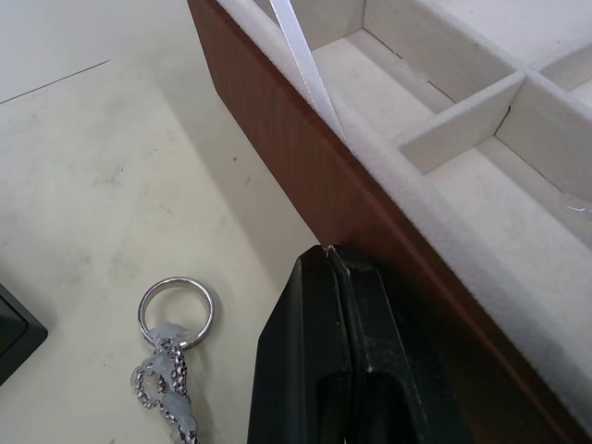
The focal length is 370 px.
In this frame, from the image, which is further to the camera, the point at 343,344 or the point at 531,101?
the point at 531,101

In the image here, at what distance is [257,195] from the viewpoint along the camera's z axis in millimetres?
132

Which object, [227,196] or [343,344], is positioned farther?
[227,196]

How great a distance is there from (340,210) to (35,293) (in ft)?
0.342

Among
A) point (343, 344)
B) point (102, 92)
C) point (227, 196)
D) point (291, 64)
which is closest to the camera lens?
point (343, 344)

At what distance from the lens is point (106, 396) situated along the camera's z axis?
10.0 cm

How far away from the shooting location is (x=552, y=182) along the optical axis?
11.7 cm

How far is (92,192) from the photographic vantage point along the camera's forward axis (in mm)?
136

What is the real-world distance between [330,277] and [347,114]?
3.3 centimetres

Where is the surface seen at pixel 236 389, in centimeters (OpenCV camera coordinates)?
(-1.6, 4.6, 9.9)

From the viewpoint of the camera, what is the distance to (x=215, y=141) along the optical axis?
0.145 m

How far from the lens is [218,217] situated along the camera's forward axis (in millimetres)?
128

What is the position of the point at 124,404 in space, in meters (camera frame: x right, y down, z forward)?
(-0.047, 0.050, 0.098)

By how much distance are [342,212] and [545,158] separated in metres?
0.077

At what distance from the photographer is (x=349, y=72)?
15.0 cm

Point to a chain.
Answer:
[164, 387]

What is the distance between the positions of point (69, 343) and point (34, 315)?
17mm

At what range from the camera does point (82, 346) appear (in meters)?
0.108
